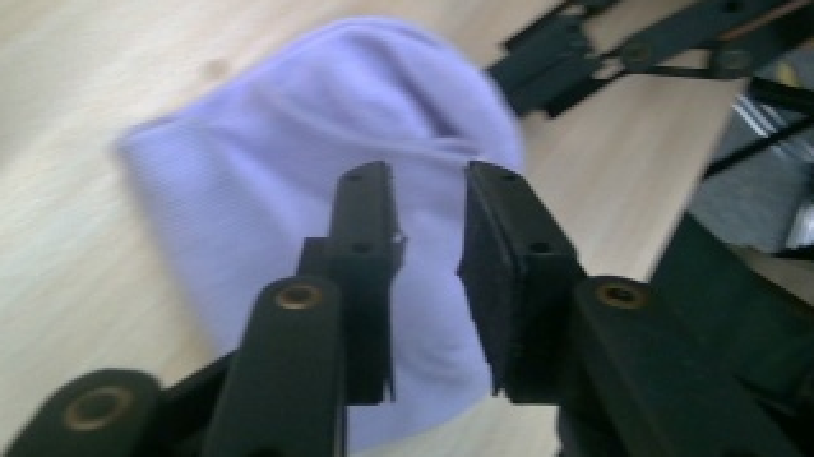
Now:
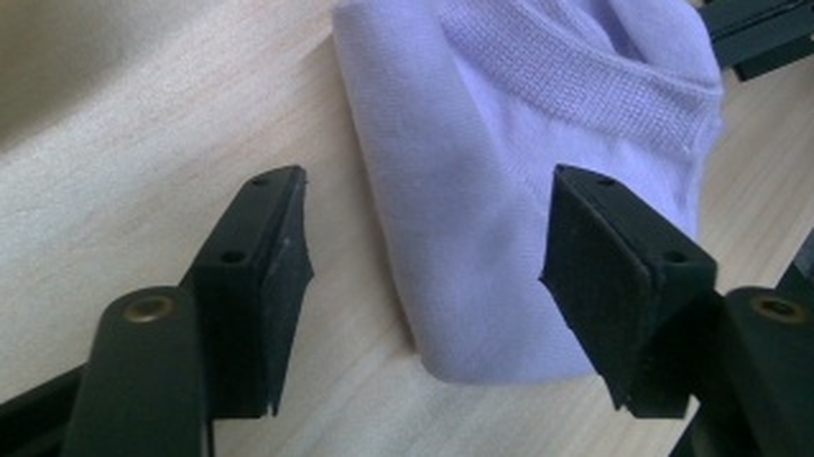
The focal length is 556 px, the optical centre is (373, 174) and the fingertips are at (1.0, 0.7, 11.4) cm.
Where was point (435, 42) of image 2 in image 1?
[202, 166]
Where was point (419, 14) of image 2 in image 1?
[186, 143]
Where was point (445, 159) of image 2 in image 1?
[237, 266]
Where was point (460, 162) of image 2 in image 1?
[254, 265]
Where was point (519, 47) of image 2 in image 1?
[301, 146]
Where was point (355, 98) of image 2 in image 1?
[155, 220]
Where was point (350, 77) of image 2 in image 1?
[146, 204]
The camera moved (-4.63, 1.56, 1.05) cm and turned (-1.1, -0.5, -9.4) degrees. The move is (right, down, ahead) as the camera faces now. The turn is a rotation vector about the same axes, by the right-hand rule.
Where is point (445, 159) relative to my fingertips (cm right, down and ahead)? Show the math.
In image 1: (237, 266)
Lens distortion: small
With the camera's turn undone = (237, 266) rotated by (1.1, 0.5, 9.4) degrees = (230, 232)
Parallax in x = 230 - 445 = -215 px
Pixels from centre = 230 - 373 = -143 px
Depth = (focal length × move right - pixels from centre × move ahead) / parallax = (556 × (-4.63) - (-143) × 1.05) / (-215) = (-2574.28 - (-150.15)) / (-215) = -2424.13 / (-215) = 11.3 cm
Right of the camera = (x - centre x) × depth / focal length = (445 - 373) × 11.3 / 556 = 1.5 cm
Down from the camera = (y - centre y) × depth / focal length = (159 - 174) × 11.3 / 556 = -0.3 cm
Offset = (right, down, depth) - fingertips = (1.5, -0.3, 11.3) - (1.0, 0.7, 11.4) = (0.5, -1.0, -0.1) cm
If I closed now, would that point be between the fingertips? maybe
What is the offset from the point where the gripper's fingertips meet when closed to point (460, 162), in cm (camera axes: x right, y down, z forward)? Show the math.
In image 1: (254, 265)
Lens distortion: small
With the camera's turn undone = (254, 265) rotated by (1.1, 0.5, 9.4) degrees = (247, 234)
Parallax in x = 247 - 460 = -213 px
Pixels from centre = 247 - 373 = -126 px
Depth = (focal length × move right - pixels from centre × move ahead) / parallax = (556 × (-4.63) - (-126) × 1.05) / (-213) = (-2574.28 - (-132.3)) / (-213) = -2441.98 / (-213) = 11.5 cm
Right of the camera = (x - centre x) × depth / focal length = (460 - 373) × 11.5 / 556 = 1.8 cm
Down from the camera = (y - centre y) × depth / focal length = (162 - 174) × 11.5 / 556 = -0.2 cm
Offset = (right, down, depth) - fingertips = (1.8, -0.2, 11.5) - (1.0, 0.7, 11.4) = (0.8, -0.9, 0.1) cm
If I closed now, would that point be between the fingertips? yes
